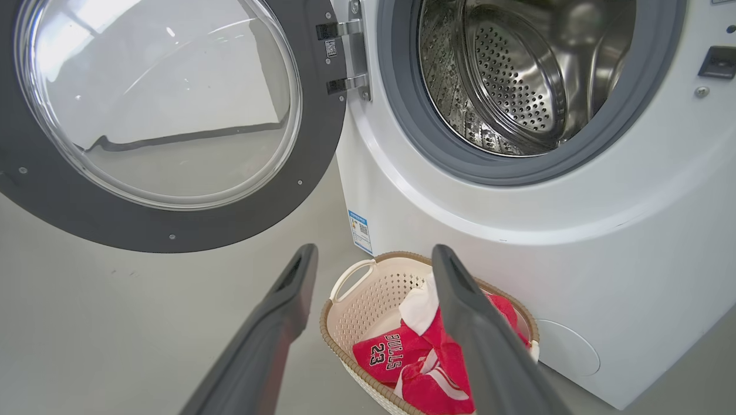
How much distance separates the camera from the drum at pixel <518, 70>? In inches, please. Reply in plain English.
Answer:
From where the picture was taken, the drum at pixel <518, 70> is about 26.1 inches away.
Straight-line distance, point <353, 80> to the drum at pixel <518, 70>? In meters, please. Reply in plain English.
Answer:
The estimated distance from the drum at pixel <518, 70> to point <353, 80> is 0.419 meters.
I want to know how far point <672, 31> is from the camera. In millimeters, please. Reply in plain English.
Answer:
The z-distance from the camera to point <672, 31> is 222 millimeters.
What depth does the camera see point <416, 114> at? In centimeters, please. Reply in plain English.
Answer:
Point <416, 114> appears at a camera distance of 47.5 centimeters.
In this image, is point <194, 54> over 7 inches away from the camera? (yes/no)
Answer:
Yes
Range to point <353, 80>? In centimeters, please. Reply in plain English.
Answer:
From the lens, point <353, 80> is about 47.5 centimeters away.
